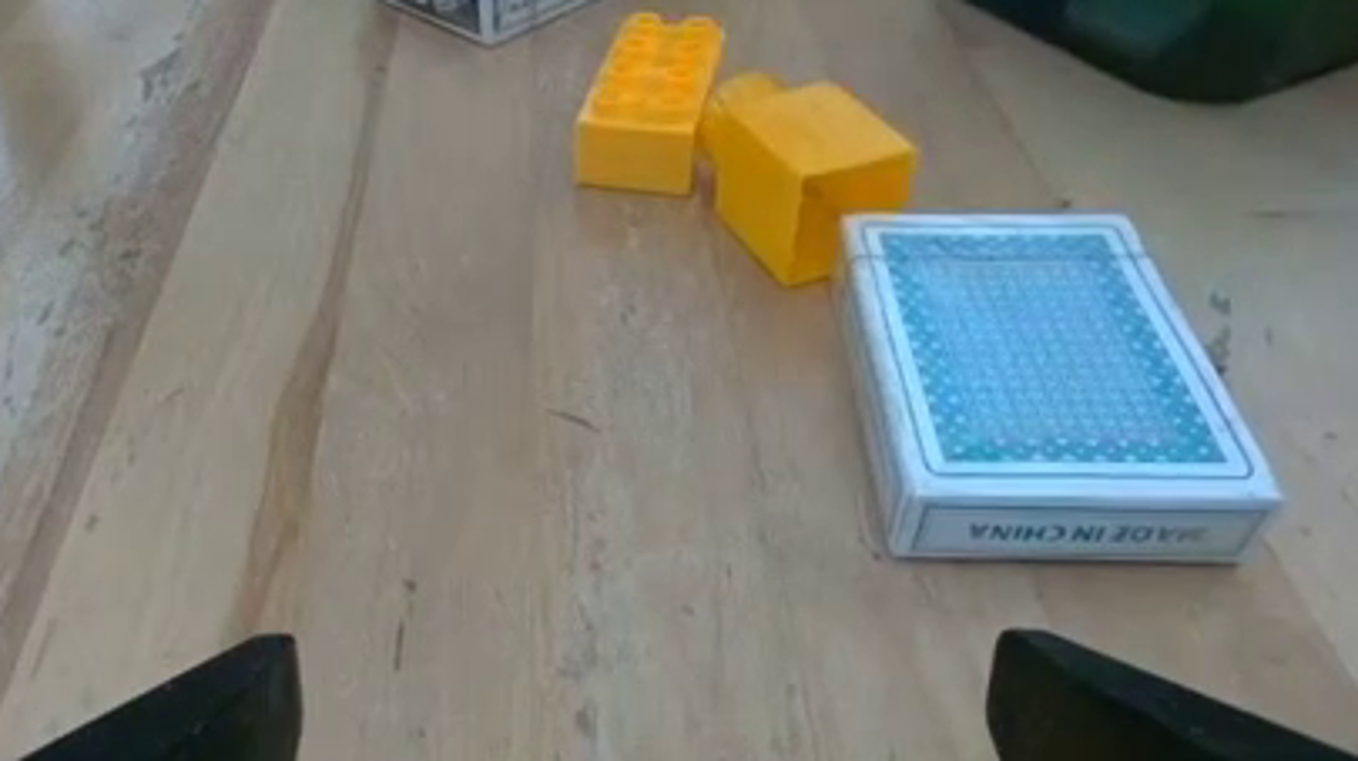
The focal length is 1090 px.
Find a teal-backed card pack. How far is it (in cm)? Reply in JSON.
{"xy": [1051, 417], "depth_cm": 20.7}
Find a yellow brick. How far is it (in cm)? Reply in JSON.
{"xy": [642, 112], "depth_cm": 28.9}
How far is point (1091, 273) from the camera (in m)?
0.237
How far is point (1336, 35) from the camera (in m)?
0.319
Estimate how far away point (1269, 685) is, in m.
0.185
